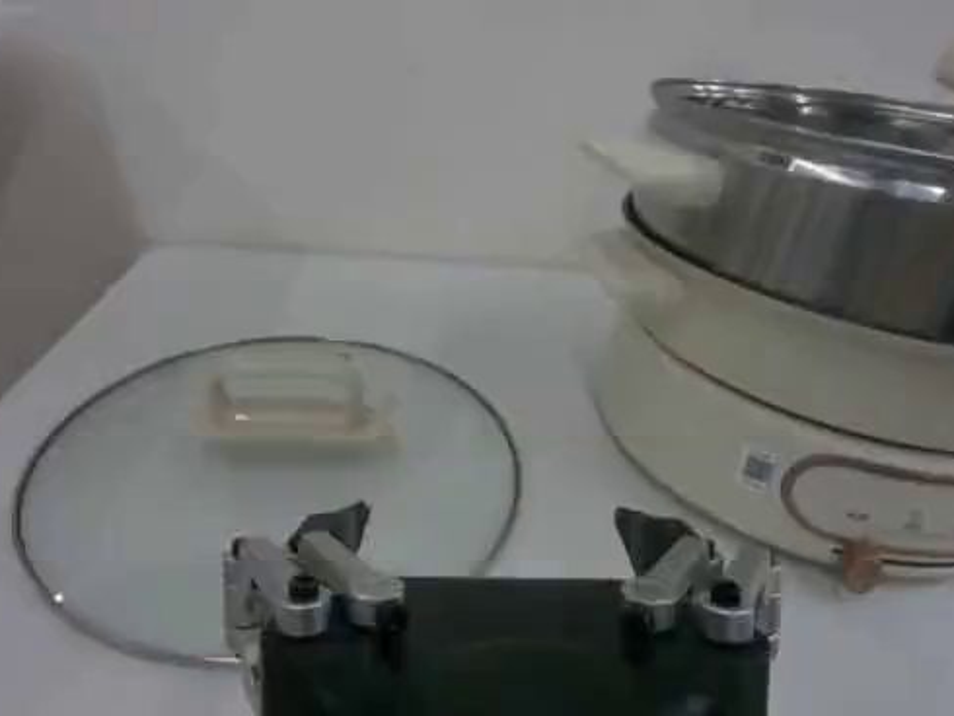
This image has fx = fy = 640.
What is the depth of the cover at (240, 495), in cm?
37.5
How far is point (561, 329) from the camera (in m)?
0.581
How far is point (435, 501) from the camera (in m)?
0.379
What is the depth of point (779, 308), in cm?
30.7
